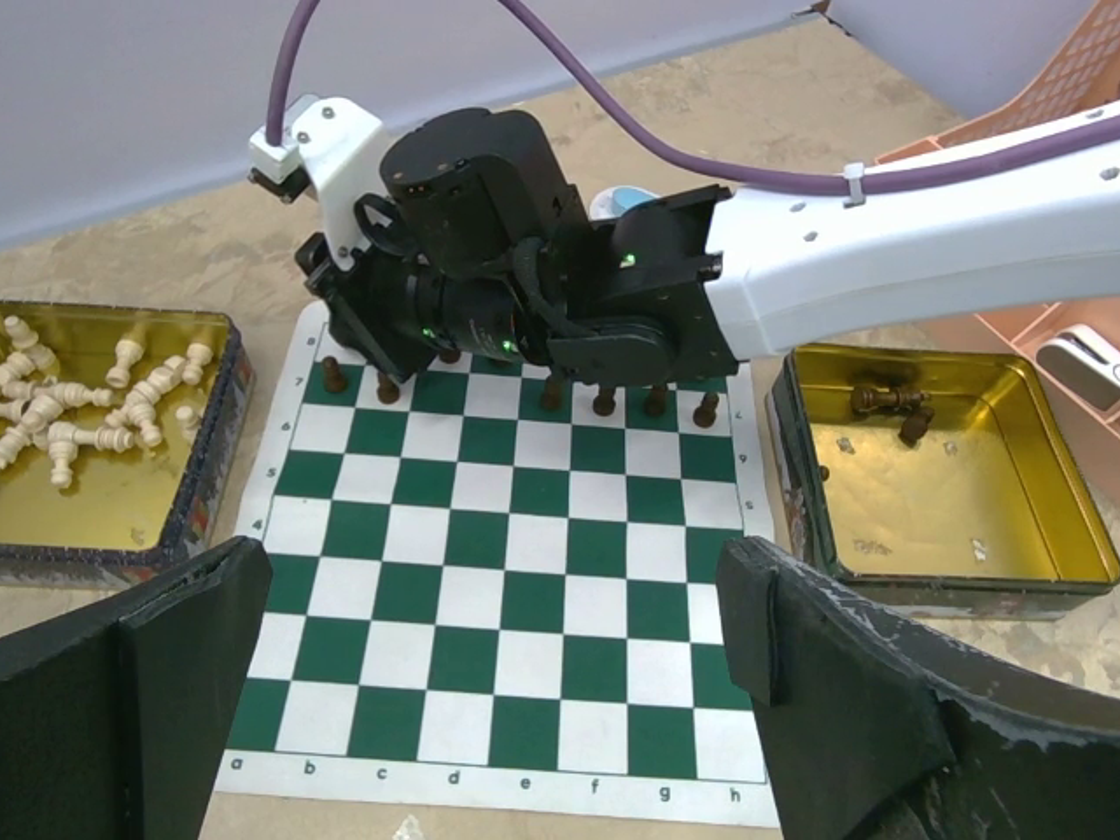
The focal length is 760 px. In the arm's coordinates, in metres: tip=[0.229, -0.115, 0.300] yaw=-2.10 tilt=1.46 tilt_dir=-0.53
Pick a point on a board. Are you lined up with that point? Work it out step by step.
Board: at (485, 672)
Where the gripper would land if lowered vertically: (498, 810)
Error right in the image ~ -0.008 m
Error up in the image ~ 0.069 m
Image right, in the arm's axes = (cos(yaw), sin(yaw)) = (cos(-2.10), sin(-2.10)) = (-0.505, -0.863)
Image up, in the arm's axes = (-sin(yaw), cos(yaw)) = (0.863, -0.505)
Move = error right * image right + error up * image up = -0.008 * (-0.505, -0.863) + 0.069 * (0.863, -0.505) = (0.064, -0.028) m
New position = tip + move = (0.229, -0.115) + (0.064, -0.028) = (0.293, -0.143) m
Length of the move = sqrt(0.064**2 + (-0.028)**2) = 0.070 m
Lined up (within 0.02 m)? 0.070 >= 0.02, so no
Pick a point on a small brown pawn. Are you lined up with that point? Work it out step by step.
Small brown pawn: at (702, 419)
Where the gripper would land if lowered vertically: (498, 810)
Error right in the image ~ 0.133 m
Error up in the image ~ 0.244 m
Image right, in the arm's axes = (cos(yaw), sin(yaw)) = (cos(-2.10), sin(-2.10)) = (-0.505, -0.863)
Image up, in the arm's axes = (-sin(yaw), cos(yaw)) = (0.863, -0.505)
Move = error right * image right + error up * image up = 0.133 * (-0.505, -0.863) + 0.244 * (0.863, -0.505) = (0.143, -0.238) m
New position = tip + move = (0.229, -0.115) + (0.143, -0.238) = (0.372, -0.353) m
Length of the move = sqrt(0.143**2 + (-0.238)**2) = 0.278 m
Lined up (within 0.02 m)? 0.278 >= 0.02, so no
